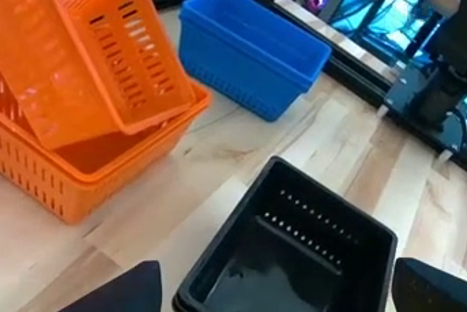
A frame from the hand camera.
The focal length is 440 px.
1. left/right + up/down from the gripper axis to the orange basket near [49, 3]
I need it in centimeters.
left by 10.1 centimeters / up by 7.4 centimeters
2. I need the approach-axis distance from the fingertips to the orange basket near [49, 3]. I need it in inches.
approximately 5.3 inches
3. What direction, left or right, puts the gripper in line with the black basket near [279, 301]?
right
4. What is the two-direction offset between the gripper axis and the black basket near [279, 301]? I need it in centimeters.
right by 2.0 centimeters / down by 12.0 centimeters
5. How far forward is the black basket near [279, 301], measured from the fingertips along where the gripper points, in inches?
approximately 7.0 inches
